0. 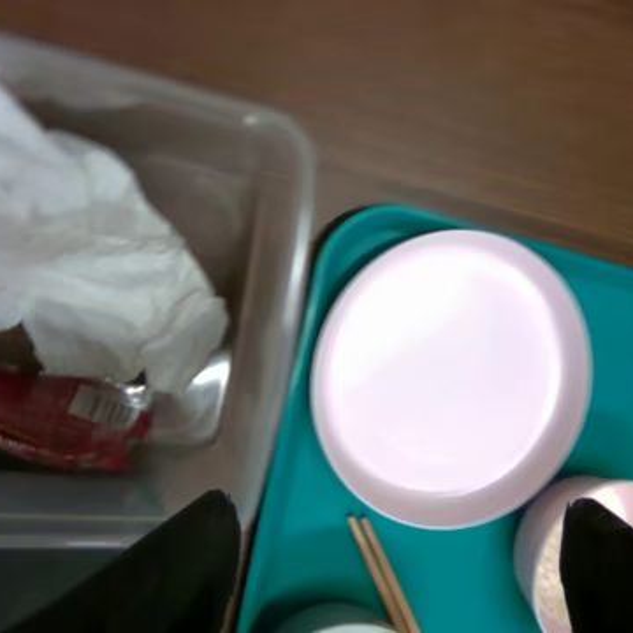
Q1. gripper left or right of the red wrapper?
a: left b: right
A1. b

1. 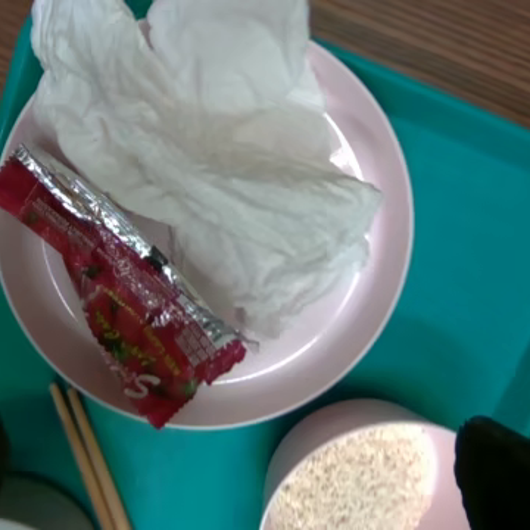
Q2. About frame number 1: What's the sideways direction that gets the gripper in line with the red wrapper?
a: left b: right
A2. a

